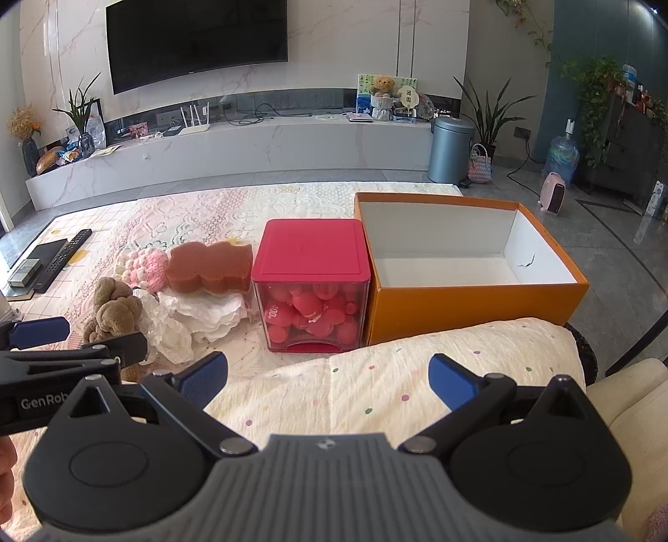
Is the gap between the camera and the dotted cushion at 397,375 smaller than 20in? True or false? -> true
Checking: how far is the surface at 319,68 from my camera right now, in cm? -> Depth: 157.7cm.
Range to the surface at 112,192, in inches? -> Approximately 67.8in.
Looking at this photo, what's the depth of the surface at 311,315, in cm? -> The depth is 32.4cm.
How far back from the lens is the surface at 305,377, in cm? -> The camera is 24.3cm from the surface at 305,377.
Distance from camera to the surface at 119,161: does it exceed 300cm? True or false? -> false
